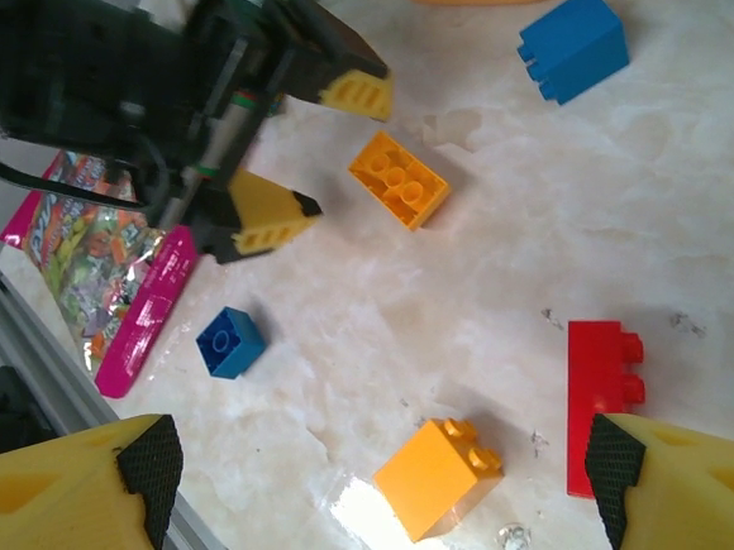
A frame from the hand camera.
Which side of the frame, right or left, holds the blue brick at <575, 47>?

right

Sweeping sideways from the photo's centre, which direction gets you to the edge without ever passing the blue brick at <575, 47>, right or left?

left

